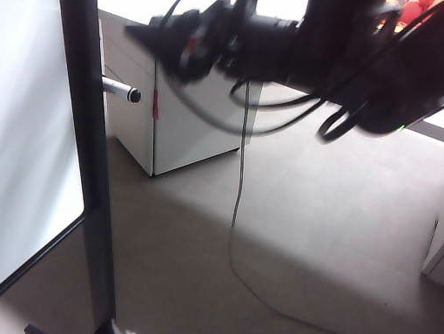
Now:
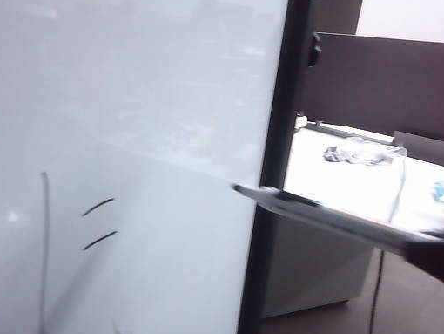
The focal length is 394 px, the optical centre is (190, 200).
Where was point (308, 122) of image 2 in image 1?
out of view
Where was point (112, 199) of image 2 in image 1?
out of view
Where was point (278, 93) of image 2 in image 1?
out of view
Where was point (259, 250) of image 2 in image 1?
[82, 81]
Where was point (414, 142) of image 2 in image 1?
out of view
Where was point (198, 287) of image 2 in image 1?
out of view
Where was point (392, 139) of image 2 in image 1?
out of view
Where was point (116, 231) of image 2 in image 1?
out of view
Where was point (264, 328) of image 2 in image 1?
[160, 183]
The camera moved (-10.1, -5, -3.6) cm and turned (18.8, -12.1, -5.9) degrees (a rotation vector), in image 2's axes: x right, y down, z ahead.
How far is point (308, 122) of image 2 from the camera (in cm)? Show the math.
Same point in image 1: out of view, so can't triangulate
Depth ≈ 152.3 cm
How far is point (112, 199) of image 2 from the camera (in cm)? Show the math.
Same point in image 1: out of view, so can't triangulate
Depth ≈ 29.1 cm
